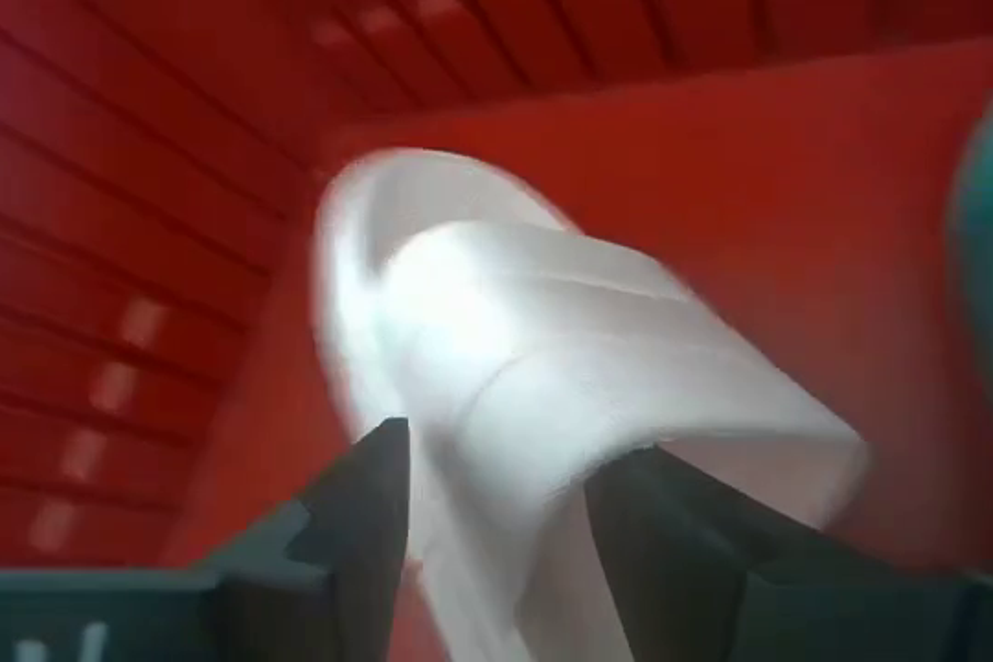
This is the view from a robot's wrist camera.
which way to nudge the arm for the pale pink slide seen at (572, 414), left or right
Right
